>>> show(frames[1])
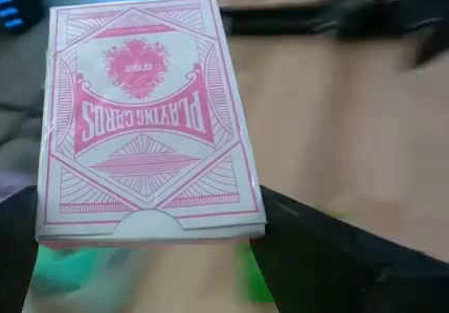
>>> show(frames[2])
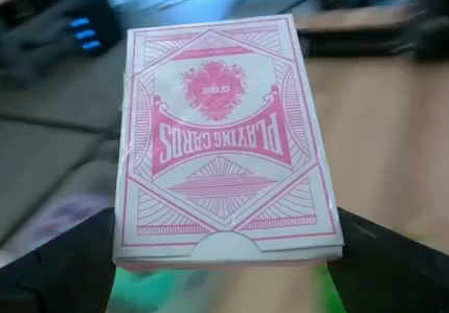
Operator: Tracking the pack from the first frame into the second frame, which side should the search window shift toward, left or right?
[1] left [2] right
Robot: [2]
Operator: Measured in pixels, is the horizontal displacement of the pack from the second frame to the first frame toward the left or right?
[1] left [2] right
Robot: [1]
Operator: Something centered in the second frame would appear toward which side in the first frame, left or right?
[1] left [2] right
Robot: [1]
